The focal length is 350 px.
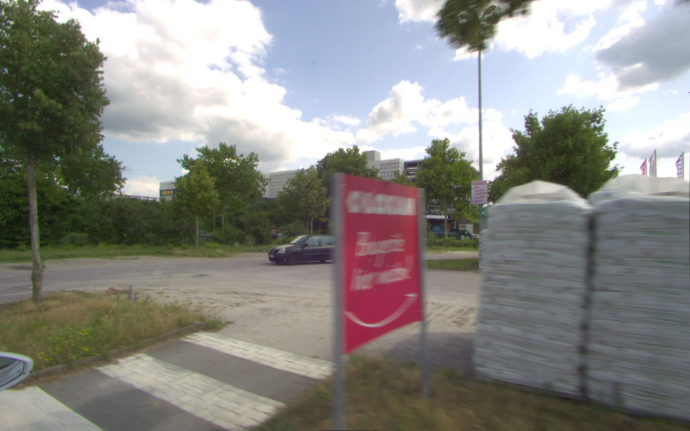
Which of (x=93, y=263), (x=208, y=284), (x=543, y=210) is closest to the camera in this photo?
(x=543, y=210)

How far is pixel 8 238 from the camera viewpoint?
79.6 feet

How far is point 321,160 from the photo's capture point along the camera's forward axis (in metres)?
73.5

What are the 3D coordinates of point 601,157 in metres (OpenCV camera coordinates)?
(10.85, -2.63, 14.94)

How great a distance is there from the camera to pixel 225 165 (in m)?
37.9

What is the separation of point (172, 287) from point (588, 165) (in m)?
16.5

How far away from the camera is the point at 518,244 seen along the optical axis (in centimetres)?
303

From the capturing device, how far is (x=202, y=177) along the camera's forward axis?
2251 centimetres

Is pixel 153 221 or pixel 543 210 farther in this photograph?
pixel 153 221

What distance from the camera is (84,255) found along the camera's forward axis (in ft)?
61.9

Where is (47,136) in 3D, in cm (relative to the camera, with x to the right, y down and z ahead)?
(-497, -137, 588)

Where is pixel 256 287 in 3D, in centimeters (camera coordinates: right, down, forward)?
(-233, 165, 922)

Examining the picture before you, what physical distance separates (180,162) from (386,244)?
40067 mm

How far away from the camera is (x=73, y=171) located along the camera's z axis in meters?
34.0

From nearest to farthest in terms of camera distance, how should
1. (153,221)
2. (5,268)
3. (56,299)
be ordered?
(56,299) < (5,268) < (153,221)

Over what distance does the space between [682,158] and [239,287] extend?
60.0 m

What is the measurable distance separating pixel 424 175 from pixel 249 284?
40000mm

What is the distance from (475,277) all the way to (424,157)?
126 feet

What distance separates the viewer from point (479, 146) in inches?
741

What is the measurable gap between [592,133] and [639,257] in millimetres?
16597

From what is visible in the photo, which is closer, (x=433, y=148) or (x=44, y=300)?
(x=44, y=300)

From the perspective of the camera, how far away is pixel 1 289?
812 cm

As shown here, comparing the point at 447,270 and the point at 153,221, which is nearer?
the point at 447,270
